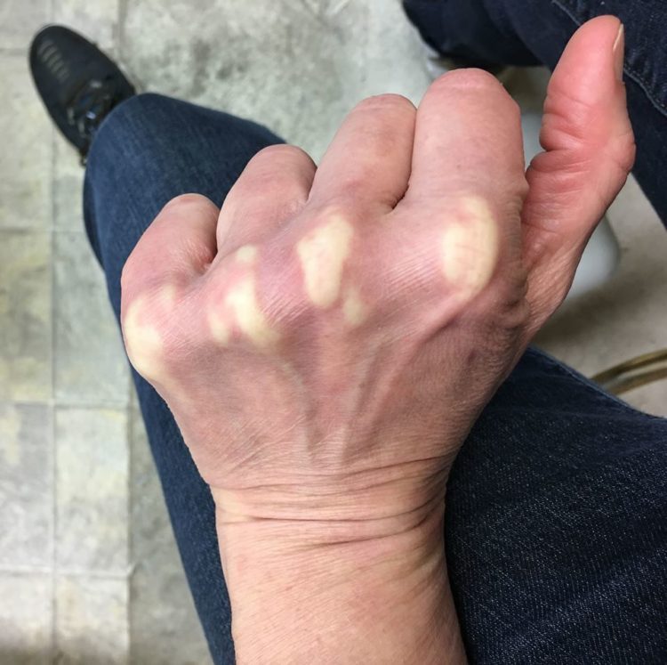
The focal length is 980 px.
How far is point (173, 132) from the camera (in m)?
1.14
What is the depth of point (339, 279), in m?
0.60
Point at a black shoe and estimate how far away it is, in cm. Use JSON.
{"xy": [75, 83], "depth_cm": 153.7}
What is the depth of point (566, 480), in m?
0.85
